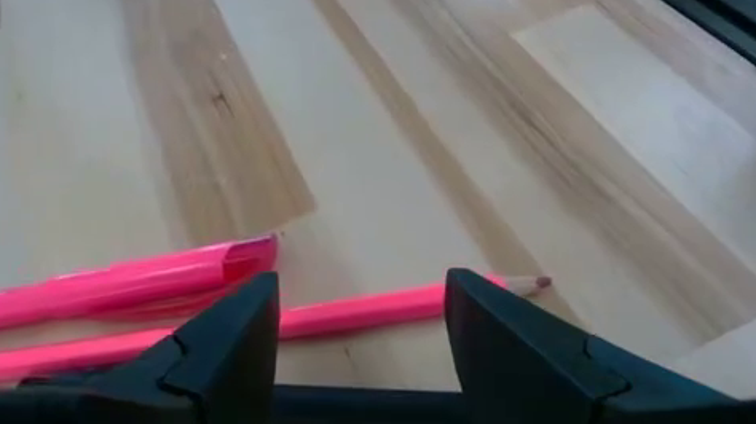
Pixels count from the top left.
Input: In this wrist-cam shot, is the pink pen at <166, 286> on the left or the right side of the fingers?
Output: left
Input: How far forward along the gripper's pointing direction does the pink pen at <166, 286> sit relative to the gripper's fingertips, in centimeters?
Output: 2.2 cm
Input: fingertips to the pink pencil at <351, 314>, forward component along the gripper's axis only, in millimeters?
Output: 13 mm
